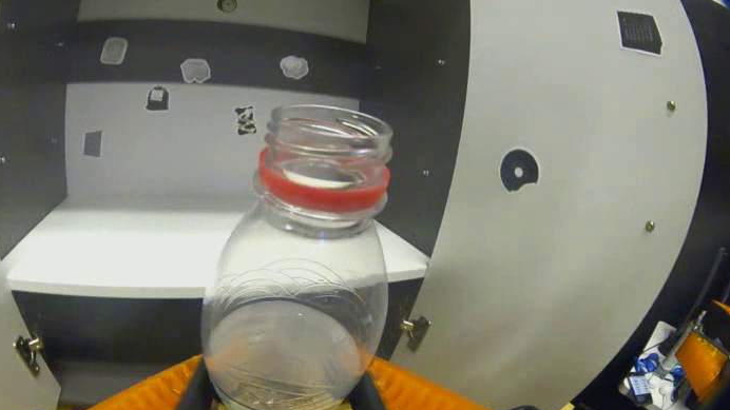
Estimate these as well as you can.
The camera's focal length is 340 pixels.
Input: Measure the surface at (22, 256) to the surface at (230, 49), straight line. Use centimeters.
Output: About 44.3 centimetres apart.
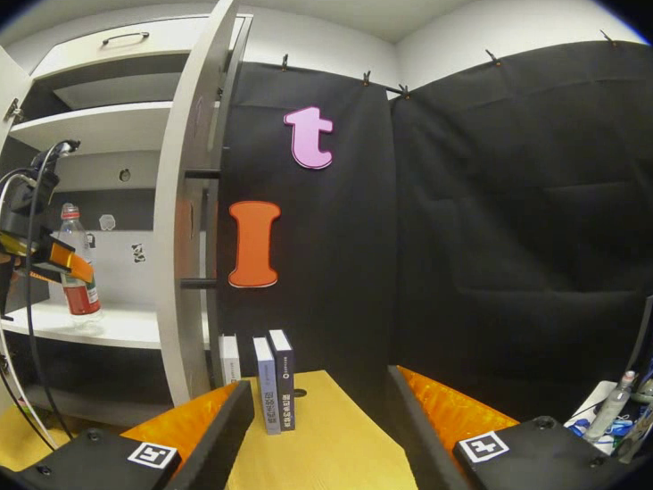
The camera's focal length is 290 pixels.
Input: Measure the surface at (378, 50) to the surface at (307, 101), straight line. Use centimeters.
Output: About 93.4 centimetres apart.
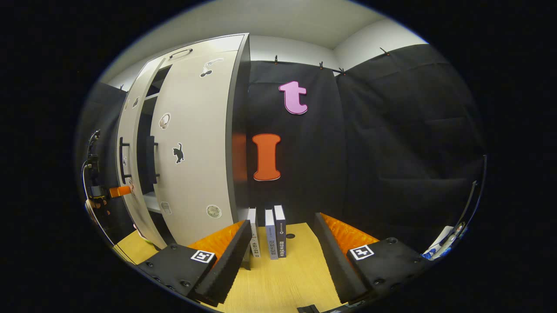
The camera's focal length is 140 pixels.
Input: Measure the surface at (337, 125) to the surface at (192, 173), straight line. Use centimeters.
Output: About 99.4 centimetres apart.
